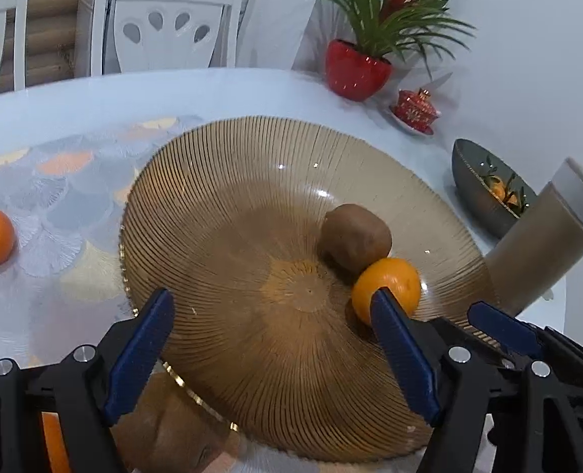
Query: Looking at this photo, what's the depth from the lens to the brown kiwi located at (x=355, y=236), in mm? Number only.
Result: 234
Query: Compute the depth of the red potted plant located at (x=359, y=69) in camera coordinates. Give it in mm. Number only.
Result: 571
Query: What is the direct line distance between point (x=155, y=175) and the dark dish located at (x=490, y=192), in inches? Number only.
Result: 16.6
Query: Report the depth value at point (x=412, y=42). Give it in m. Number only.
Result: 0.542
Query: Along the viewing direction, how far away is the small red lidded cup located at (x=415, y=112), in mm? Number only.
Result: 578
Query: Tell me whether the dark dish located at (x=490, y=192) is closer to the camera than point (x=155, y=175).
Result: Nope
